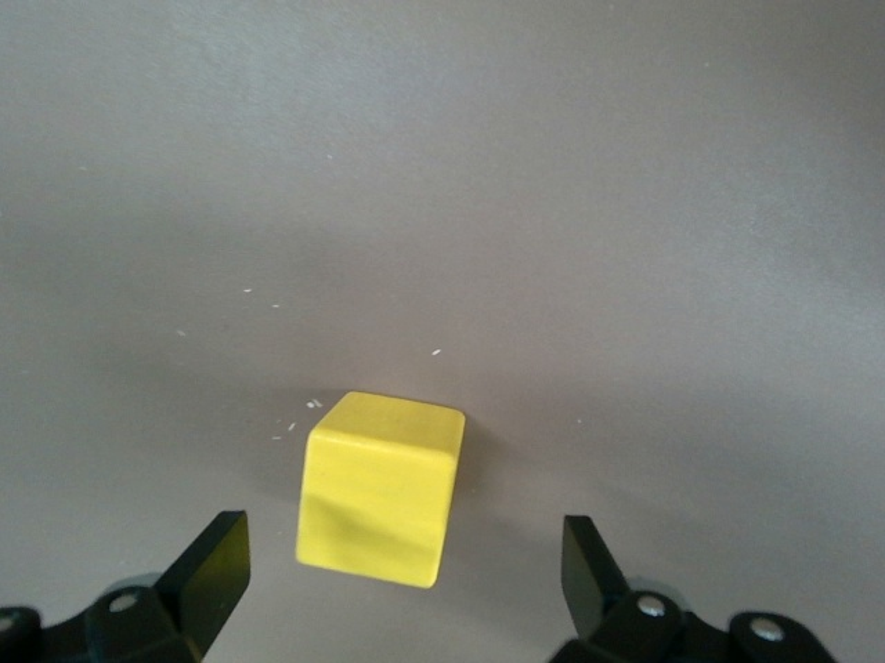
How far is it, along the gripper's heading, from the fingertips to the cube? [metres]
0.009 m.
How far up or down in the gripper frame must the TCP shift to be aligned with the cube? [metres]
Up by 0.009 m.
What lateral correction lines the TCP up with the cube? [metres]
Left by 0.010 m.
